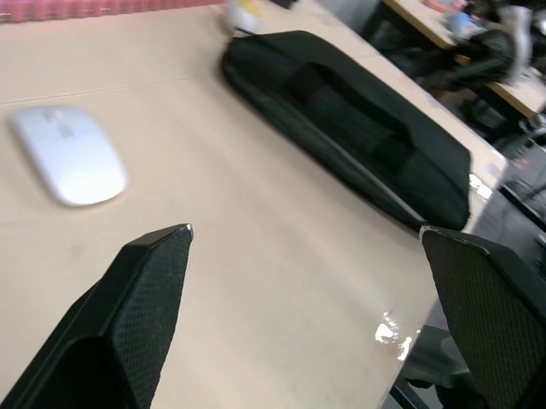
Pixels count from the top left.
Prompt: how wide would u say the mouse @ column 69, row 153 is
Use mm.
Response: 68mm

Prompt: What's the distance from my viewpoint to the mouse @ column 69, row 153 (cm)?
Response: 26.8cm

